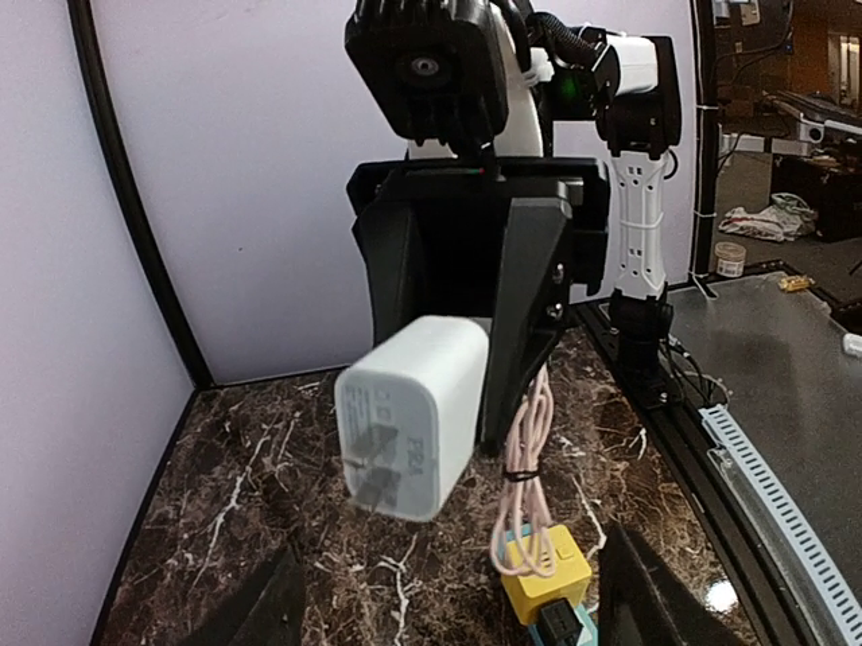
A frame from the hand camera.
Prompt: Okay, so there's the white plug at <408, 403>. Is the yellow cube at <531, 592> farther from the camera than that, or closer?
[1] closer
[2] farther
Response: 2

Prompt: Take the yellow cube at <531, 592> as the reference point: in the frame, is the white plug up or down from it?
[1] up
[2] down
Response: 1

